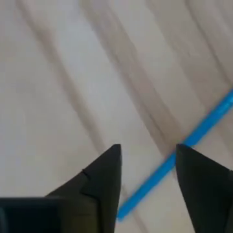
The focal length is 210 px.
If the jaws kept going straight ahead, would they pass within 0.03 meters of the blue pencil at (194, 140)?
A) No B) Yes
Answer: A)
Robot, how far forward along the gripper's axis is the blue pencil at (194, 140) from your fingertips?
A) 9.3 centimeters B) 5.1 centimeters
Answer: B)
